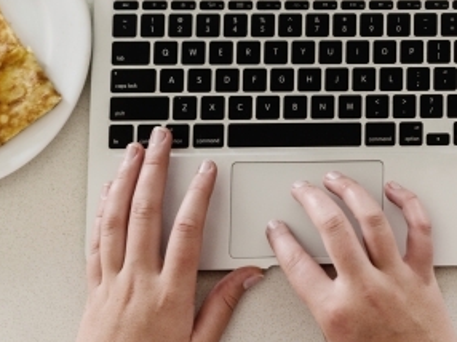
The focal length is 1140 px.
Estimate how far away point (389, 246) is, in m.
0.782
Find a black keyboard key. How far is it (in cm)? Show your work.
Pixel: (294, 135)
Opposite edges: (229, 135), (360, 133)
Size in the image = sqrt((360 - 229)^2 + (135 - 133)^2) = 131 px
Physical size ≈ 9.3 cm
Distance = focal length * physical size / size in the image = 1140 * 9.3 / 131 = 80.9 cm
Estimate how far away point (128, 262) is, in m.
0.790
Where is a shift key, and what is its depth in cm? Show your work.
Pixel: (139, 109)
Opposite edges: (111, 109), (168, 109)
Size in the image = 168 - 111 = 57 px
Physical size ≈ 4.1 cm
Distance = focal length * physical size / size in the image = 1140 * 4.1 / 57 = 82.0 cm
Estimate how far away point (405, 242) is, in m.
0.803
